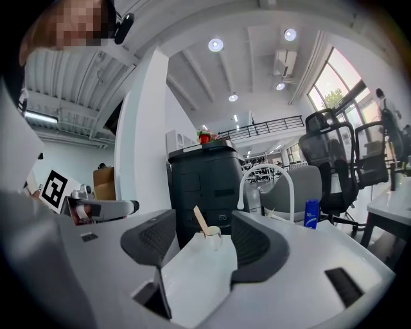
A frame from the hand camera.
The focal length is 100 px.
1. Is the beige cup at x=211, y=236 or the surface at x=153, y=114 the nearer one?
Looking at the beige cup at x=211, y=236 and the surface at x=153, y=114, the camera sits closer to the beige cup at x=211, y=236.
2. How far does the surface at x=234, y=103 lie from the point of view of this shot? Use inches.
Seen from the camera, the surface at x=234, y=103 lies at a depth of 207.2 in.
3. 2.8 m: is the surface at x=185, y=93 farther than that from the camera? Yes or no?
yes
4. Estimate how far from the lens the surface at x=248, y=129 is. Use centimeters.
The surface at x=248, y=129 sits 549.4 cm from the camera.
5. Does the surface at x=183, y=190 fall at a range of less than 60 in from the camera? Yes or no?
yes
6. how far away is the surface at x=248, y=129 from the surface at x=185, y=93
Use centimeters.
Going straight from the surface at x=185, y=93 to the surface at x=248, y=129 covers 429.4 cm.
